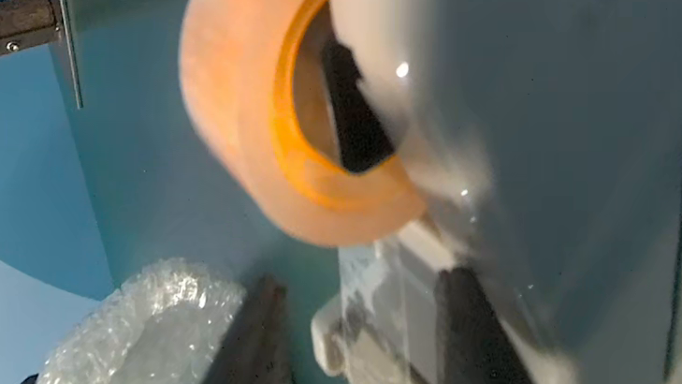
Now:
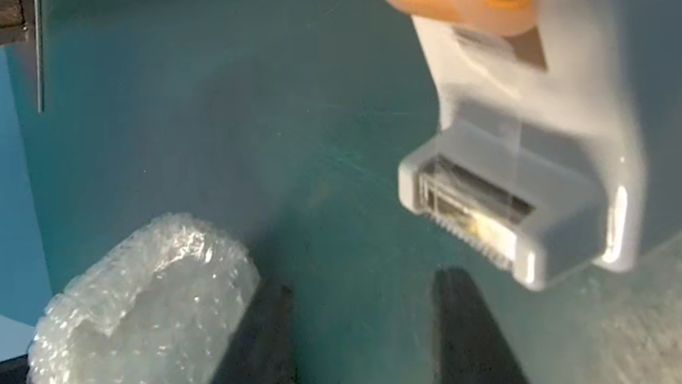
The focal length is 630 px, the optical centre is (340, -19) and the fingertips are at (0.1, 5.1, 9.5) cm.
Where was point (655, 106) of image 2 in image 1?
[578, 301]
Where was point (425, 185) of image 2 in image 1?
[336, 345]
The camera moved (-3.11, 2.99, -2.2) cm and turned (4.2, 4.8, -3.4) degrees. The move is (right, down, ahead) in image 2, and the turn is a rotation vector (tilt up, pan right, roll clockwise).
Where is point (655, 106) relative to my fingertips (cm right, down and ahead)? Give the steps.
Match in image 1: (578, 301)
Lens distortion: small
Without the rotation = (578, 301) rotated by (-4.2, -4.8, 3.4) degrees = (507, 364)
Disparity in y = 364 - 106 = 258 px
Pixels from centre = 364 - (-19) = 383 px
Depth = (focal length * move down - pixels from centre * move ahead) / disparity = (630 * 2.99 - 383 * (-2.2)) / 258 = (1883.7 - (-842.6)) / 258 = 2726.3 / 258 = 10.6 cm
Right of the camera ≈ 5.2 cm
Down from the camera ≈ 1.9 cm
From the fingertips = (right, down, depth) - fingertips = (5.2, 1.9, 10.6) - (0.1, 5.1, 9.5) = (5.1, -3.2, 1.1) cm
If I closed now, would that point be between the fingertips? no
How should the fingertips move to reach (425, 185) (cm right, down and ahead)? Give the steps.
Match in image 1: (336, 345)
Lens distortion: small
Without the rotation = (336, 345) rotated by (-4.2, -4.8, 3.4) degrees = (257, 409)
Disparity in y = 409 - 185 = 224 px
Pixels from centre = 409 - (-19) = 428 px
Depth = (focal length * move down - pixels from centre * move ahead) / disparity = (630 * 2.99 - 428 * (-2.2)) / 224 = (1883.7 - (-941.6)) / 224 = 2825.3 / 224 = 12.6 cm
Right of the camera ≈ 1.7 cm
Down from the camera ≈ 3.8 cm
From the fingertips = (right, down, depth) - fingertips = (1.7, 3.8, 12.6) - (0.1, 5.1, 9.5) = (1.6, -1.3, 3.1) cm
If I closed now, would that point be between the fingertips? no
